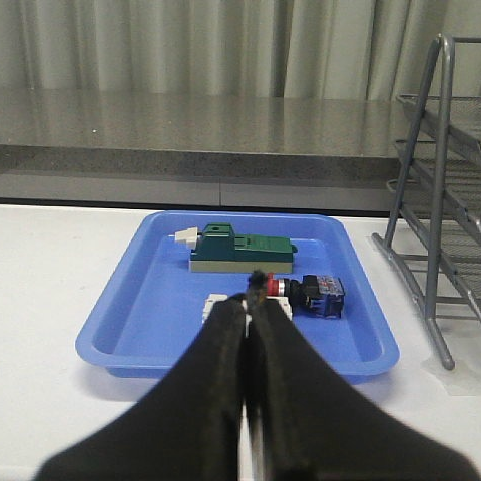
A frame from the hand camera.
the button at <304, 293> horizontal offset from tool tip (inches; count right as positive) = 2.5
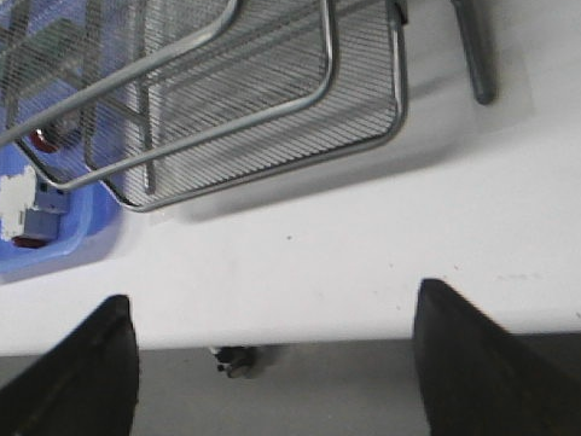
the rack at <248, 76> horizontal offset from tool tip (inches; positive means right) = -0.6
